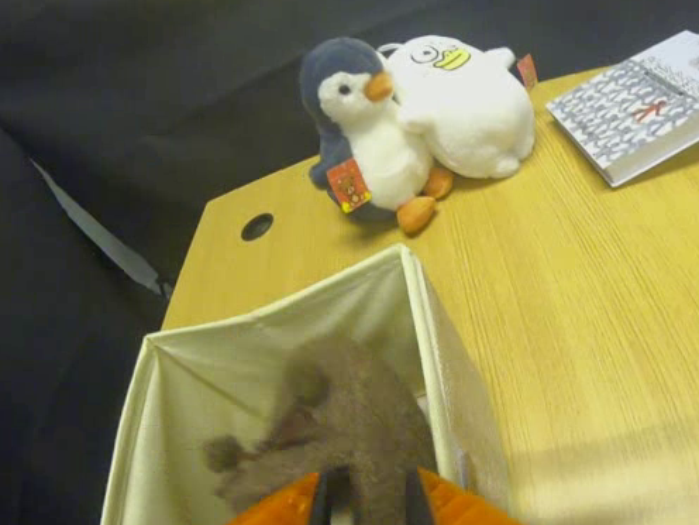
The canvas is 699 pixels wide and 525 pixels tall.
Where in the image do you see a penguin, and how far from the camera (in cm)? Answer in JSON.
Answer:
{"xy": [361, 134], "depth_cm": 45.8}

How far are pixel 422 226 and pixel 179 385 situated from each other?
1.063 feet

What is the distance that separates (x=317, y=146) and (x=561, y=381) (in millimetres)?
651

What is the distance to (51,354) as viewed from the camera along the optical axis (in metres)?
0.747

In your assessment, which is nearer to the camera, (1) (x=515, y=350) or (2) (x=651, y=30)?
(1) (x=515, y=350)

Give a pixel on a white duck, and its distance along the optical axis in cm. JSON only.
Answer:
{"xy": [465, 109], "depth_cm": 44.2}

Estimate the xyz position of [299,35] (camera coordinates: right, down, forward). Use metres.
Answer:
(-0.084, -0.431, 0.679)

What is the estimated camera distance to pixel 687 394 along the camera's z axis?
25.8cm

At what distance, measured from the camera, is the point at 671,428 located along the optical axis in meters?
0.248

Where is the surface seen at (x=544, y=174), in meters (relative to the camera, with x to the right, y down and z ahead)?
(0.214, -0.115, 0.473)

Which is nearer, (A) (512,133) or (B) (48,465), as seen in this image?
(A) (512,133)

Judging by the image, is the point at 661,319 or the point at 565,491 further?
the point at 661,319

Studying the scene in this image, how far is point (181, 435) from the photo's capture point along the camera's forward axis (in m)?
0.268

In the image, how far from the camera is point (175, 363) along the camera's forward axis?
0.291m

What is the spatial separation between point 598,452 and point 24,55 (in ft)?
3.504

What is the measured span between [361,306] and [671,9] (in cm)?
86.6

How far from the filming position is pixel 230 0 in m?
0.627

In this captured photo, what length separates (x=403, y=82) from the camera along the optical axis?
45.6 cm

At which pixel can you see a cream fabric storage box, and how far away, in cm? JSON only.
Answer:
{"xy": [181, 393], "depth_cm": 28.6}

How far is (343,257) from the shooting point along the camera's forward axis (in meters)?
0.533

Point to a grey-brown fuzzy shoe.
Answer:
(358, 415)
